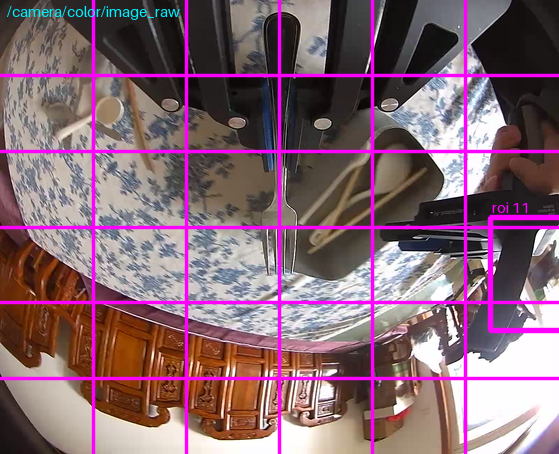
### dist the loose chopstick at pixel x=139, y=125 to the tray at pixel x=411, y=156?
Estimated: 0.308m.

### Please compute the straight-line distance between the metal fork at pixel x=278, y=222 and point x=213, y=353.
They're about 1.214m apart.

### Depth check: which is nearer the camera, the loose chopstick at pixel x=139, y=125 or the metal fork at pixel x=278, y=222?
The metal fork sits closer.

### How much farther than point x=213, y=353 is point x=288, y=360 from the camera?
Close to 0.227m.

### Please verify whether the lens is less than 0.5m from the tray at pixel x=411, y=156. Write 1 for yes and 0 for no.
1

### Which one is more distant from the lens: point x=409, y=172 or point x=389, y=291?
I think point x=389, y=291.

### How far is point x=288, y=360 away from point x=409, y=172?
approx 1.448m

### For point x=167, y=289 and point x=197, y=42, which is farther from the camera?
point x=167, y=289

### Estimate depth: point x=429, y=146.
0.209m from the camera.

